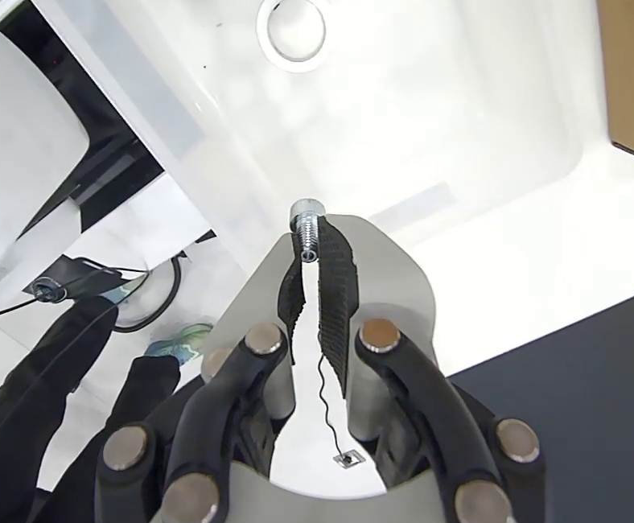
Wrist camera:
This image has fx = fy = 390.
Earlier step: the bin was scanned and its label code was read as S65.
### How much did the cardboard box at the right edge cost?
The photo can't show what the box cost, so I can't tell.

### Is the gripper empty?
No, it is holding a metal screw between its fingers.

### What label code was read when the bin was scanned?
S65

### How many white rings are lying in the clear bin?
One

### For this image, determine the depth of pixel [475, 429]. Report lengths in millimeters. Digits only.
68

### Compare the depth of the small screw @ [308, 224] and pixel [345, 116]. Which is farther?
pixel [345, 116]

